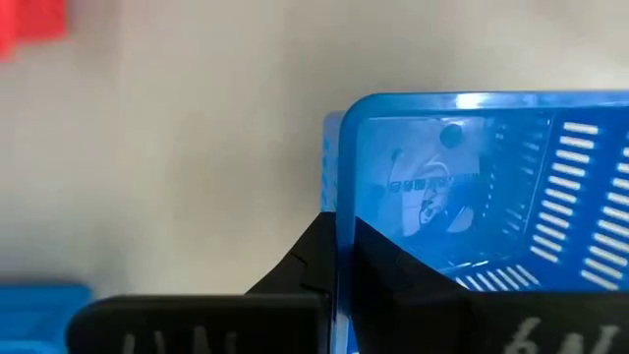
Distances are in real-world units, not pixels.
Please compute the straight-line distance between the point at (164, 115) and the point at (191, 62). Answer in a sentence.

distance from the point at (164, 115) to the point at (191, 62) is roughly 0.032 m

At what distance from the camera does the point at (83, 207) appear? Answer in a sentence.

The range from the camera to the point at (83, 207) is 0.181 m.

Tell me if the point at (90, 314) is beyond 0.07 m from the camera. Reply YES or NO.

NO.

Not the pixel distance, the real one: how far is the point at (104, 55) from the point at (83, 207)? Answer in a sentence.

A string stretched from the point at (104, 55) to the point at (83, 207) would measure 0.086 m.

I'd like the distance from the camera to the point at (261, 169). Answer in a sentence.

Relative to the camera, the point at (261, 169) sits at a depth of 0.189 m.

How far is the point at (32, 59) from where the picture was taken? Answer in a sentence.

Measured from the camera, the point at (32, 59) is 0.158 m away.

